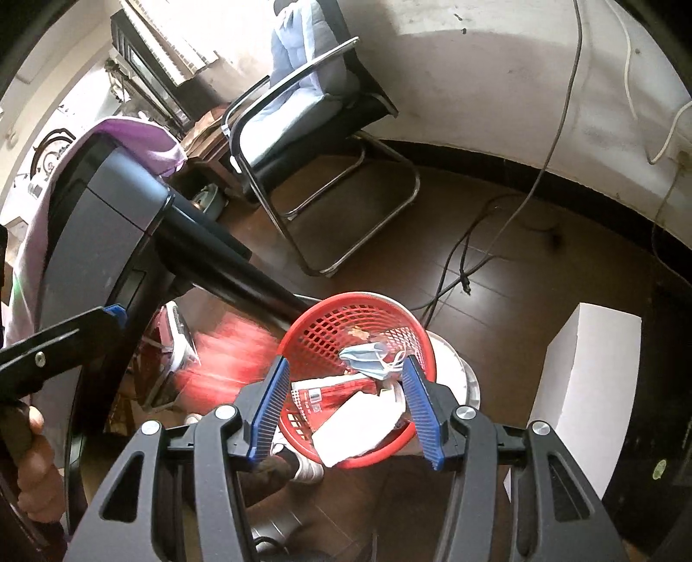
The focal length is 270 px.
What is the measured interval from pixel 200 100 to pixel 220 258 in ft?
6.175

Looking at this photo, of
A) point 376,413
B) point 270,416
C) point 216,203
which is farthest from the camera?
point 216,203

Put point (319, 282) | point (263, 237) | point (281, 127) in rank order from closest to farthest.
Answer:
point (281, 127)
point (319, 282)
point (263, 237)

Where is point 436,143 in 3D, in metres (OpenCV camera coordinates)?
(0.328, -0.554, 0.836)

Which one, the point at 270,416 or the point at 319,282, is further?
the point at 319,282

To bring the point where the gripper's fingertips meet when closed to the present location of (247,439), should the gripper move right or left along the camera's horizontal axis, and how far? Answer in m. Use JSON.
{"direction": "left", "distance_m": 0.032}

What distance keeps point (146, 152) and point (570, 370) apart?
58.9cm

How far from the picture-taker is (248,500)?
0.388m

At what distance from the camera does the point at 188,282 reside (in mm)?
279

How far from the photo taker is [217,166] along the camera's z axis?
1163mm

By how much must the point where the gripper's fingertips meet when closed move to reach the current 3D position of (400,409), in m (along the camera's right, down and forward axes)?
(0.064, 0.107, 0.175)

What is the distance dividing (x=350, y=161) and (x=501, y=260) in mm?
851

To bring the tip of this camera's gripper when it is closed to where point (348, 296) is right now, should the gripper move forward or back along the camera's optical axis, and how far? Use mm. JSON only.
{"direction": "forward", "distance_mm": 204}

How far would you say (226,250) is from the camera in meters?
0.284

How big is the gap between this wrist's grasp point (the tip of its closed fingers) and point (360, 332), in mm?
229

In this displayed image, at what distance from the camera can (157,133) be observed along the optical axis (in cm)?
17.4

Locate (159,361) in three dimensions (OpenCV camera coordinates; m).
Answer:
(-0.555, 0.201, 0.625)

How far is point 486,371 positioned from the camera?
60.3cm

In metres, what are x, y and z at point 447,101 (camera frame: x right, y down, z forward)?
(0.312, -0.601, 0.633)

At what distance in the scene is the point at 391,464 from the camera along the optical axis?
575 mm

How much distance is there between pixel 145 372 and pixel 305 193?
41.40 inches

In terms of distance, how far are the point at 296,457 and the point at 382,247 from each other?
708 millimetres

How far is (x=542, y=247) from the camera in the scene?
0.632 m

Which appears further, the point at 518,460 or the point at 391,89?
the point at 391,89

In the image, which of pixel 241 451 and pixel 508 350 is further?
pixel 508 350

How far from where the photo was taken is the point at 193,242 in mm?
243

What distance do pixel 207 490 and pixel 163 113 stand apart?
9.517 ft
